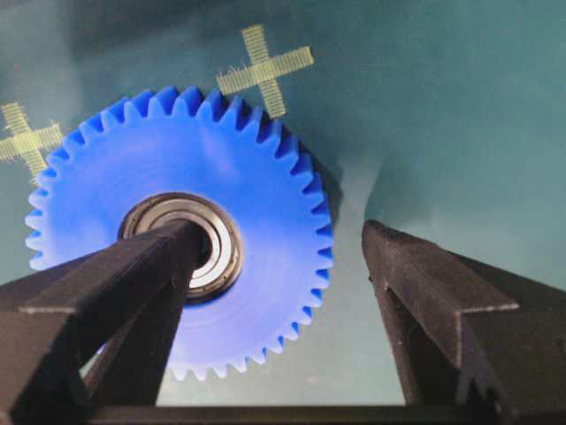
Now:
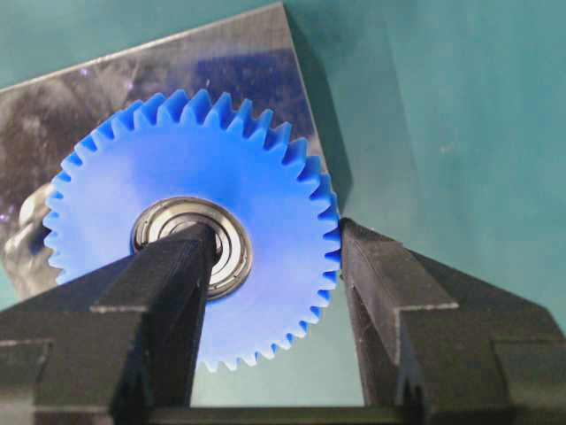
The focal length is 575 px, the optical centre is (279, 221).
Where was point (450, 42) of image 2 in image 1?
out of view
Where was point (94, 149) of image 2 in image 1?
moved
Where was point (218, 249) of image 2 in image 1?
moved
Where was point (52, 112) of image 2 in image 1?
out of view
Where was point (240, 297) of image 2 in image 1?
moved
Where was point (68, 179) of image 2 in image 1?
moved
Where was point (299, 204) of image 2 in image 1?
moved
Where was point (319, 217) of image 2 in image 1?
moved
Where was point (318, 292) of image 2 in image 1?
moved
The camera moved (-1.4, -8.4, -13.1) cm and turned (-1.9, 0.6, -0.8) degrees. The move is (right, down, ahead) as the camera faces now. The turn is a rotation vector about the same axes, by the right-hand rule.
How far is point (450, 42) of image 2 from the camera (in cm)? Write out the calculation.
Same point in image 1: out of view, so can't triangulate
Depth: about 23.7 cm
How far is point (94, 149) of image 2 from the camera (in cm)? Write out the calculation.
Same point in image 1: it moved, so can't triangulate
Depth: about 14.9 cm
